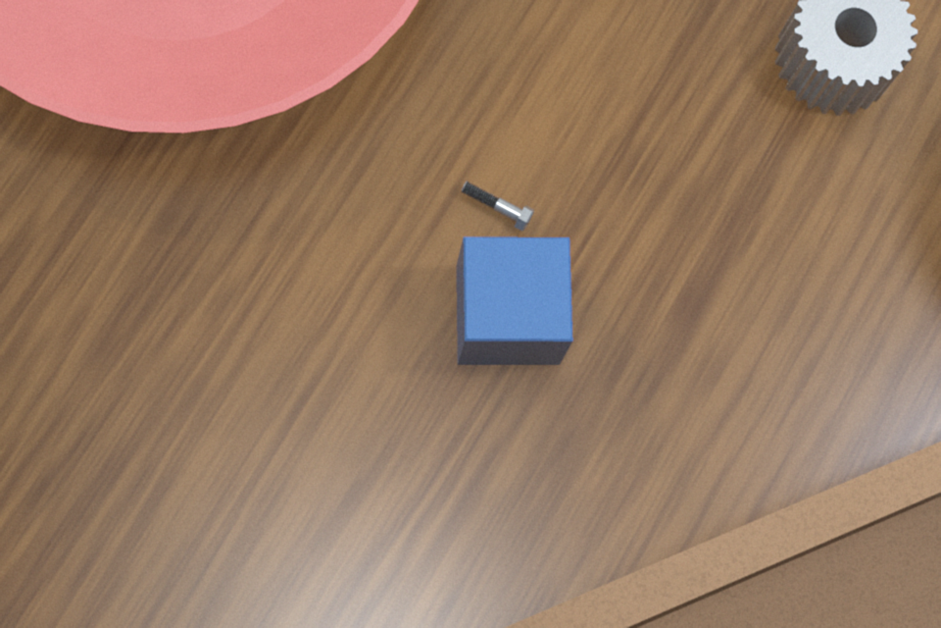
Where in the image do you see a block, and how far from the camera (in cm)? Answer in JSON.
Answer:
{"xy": [514, 300], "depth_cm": 46.7}

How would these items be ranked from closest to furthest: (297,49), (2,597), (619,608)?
(619,608)
(2,597)
(297,49)

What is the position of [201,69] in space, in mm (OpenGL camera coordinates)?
(-75, 68, -496)

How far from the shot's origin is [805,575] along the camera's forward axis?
1.573 feet

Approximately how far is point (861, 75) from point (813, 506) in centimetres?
14.3

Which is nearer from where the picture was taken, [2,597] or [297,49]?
[2,597]

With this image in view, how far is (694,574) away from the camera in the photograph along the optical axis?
40.5 centimetres

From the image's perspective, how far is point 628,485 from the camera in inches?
19.10

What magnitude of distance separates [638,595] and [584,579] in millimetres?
76

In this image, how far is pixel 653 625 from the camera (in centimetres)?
47.3

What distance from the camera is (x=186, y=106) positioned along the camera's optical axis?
48.3 cm

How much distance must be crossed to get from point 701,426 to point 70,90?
0.637 ft

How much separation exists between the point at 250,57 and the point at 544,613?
18.7cm

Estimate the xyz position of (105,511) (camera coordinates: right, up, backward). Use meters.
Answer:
(-0.097, -0.052, -0.473)

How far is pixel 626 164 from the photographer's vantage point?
0.51 m

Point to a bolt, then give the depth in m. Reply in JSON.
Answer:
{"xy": [500, 205], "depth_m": 0.498}

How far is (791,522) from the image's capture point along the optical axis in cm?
40.9

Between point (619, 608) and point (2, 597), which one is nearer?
point (619, 608)

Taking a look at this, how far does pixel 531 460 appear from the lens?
19.09 inches
